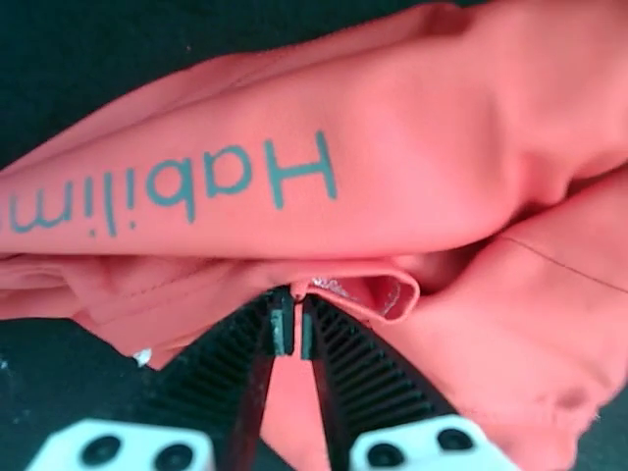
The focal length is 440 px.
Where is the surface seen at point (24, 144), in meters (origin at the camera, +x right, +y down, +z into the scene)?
(-0.117, -0.035, 0.184)

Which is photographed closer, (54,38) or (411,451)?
(411,451)

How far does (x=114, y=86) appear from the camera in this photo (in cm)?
17.7

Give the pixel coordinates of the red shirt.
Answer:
(392, 166)

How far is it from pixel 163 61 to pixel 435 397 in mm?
154

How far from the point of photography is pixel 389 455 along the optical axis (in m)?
0.075

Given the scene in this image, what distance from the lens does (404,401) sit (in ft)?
0.287

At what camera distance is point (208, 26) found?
17.0cm

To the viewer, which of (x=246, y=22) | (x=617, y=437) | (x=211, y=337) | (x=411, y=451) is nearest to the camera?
(x=411, y=451)

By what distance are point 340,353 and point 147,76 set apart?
0.135 m

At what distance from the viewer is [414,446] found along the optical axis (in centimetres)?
7.5

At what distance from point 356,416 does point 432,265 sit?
78mm

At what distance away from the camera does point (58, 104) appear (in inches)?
7.07

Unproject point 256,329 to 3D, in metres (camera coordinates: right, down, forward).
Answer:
(-0.013, 0.025, 0.113)

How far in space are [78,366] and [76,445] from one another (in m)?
0.162

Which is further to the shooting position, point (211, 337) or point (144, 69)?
point (144, 69)

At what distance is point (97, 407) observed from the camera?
221 millimetres

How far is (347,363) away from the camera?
99 mm
